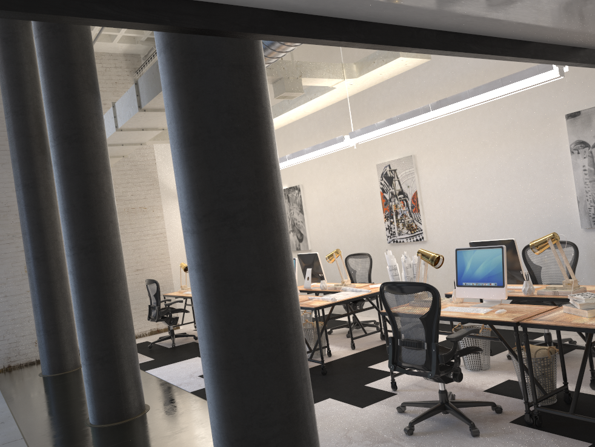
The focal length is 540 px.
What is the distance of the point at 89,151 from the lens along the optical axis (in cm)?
510

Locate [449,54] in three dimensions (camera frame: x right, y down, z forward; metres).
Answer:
(0.64, -0.70, 2.26)

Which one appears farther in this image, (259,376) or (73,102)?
(73,102)

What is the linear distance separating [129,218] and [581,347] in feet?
24.7

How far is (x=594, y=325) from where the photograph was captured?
328 centimetres

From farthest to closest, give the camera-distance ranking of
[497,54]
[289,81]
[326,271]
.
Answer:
[326,271]
[289,81]
[497,54]

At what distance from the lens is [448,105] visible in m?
4.83

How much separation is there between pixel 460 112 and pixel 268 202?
4.83 metres

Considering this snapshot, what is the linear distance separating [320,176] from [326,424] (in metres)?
5.53

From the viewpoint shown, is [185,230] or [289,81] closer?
[185,230]

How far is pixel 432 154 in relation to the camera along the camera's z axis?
712 cm

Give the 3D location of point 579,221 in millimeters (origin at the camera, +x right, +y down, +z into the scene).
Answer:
(2928, -19, 5588)

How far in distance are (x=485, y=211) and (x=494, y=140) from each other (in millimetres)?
860

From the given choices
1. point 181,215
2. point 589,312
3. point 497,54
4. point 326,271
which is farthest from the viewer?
point 326,271

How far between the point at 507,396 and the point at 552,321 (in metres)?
1.04

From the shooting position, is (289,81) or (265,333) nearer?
(265,333)

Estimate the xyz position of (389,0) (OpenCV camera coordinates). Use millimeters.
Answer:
(307, -745, 1808)

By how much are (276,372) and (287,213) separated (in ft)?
25.2

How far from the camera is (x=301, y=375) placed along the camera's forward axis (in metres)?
2.58

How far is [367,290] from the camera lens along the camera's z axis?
20.1ft

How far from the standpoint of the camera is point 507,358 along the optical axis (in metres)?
5.24

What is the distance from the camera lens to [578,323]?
11.1 feet

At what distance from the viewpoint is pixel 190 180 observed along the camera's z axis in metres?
2.51
